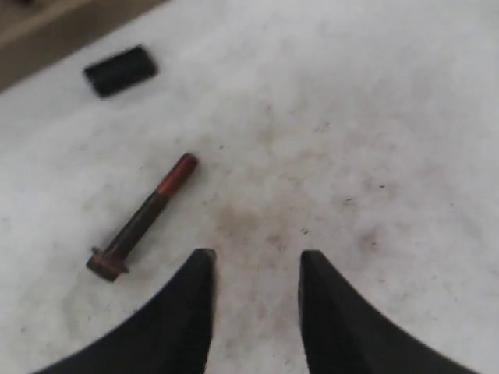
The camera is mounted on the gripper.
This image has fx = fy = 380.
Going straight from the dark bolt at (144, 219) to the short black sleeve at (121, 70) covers 0.079 metres.
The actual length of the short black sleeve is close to 0.035 metres.
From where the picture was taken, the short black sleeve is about 0.203 metres away.
